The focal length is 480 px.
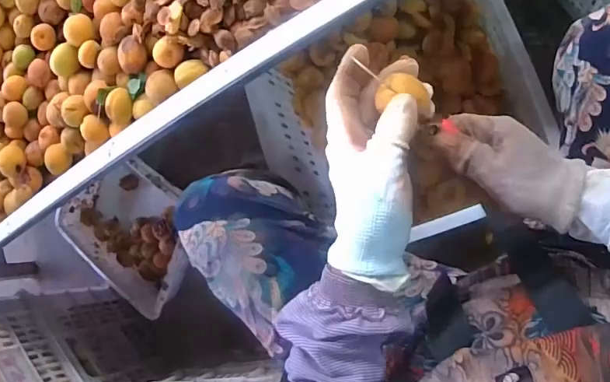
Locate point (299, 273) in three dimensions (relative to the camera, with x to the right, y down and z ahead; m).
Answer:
(-0.006, 0.078, 0.447)

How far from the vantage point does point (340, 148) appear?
33.8 centimetres

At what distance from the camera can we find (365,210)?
12.55 inches

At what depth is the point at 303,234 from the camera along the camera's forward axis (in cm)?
45.7

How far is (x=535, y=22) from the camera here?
30.43 inches

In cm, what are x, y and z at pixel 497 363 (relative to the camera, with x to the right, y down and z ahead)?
(12.9, 12.6, 30.0)

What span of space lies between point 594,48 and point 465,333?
0.853 ft

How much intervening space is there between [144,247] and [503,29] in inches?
31.98

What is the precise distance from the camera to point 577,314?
0.315 m

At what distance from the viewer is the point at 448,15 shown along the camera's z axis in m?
0.662

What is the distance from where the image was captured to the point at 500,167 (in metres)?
0.304

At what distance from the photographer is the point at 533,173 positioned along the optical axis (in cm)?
29.3

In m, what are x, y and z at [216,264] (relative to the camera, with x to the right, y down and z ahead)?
(-0.084, 0.071, 0.444)

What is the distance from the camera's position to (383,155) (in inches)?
12.28
